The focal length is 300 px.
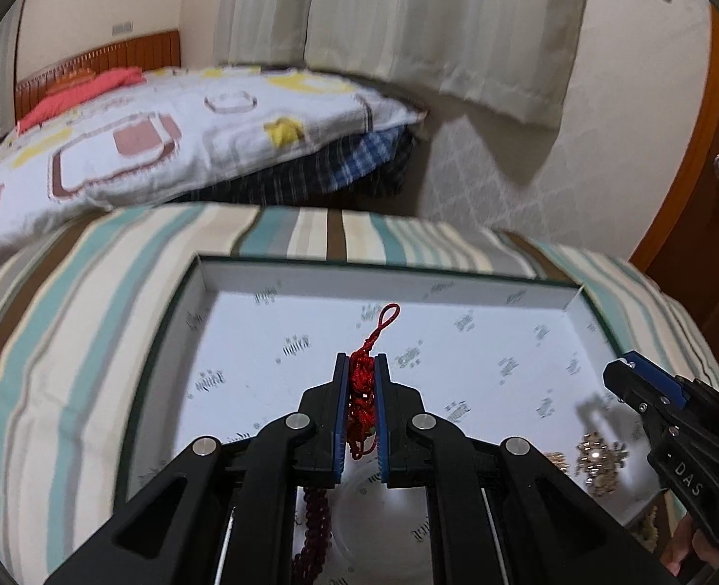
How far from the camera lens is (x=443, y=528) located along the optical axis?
4.0cm

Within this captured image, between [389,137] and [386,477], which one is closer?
[386,477]

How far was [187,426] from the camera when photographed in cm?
13.5

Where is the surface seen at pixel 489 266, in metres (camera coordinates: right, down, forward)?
(0.125, -0.025, 0.269)

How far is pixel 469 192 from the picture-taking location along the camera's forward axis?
2.692 ft

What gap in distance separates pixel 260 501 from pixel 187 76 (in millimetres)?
1595

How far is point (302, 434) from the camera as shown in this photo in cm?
7.0

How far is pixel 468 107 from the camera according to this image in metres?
0.674

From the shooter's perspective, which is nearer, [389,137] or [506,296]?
[506,296]

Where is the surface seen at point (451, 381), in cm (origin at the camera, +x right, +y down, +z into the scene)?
(6.0, 5.8, 18.3)

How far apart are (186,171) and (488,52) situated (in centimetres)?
70.7

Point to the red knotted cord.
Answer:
(362,394)

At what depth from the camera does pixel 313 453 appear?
6.6 centimetres

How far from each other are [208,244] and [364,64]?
0.776 meters

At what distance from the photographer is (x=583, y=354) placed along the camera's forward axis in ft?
0.698

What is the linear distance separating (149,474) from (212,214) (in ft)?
0.915

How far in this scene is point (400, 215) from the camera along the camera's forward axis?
103.8 cm
